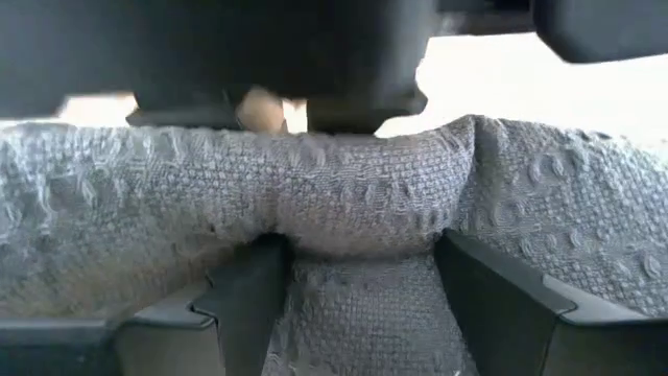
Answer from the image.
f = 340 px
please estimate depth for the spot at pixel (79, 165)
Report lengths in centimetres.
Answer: 8.7 cm
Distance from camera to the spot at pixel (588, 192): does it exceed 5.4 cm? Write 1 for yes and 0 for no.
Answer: 1
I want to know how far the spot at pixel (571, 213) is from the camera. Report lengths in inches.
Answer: 3.7 in
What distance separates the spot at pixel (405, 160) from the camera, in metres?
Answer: 0.089 m
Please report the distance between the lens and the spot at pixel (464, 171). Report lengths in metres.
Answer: 0.095 m
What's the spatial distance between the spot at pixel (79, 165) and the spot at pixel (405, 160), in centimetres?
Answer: 8.5 cm
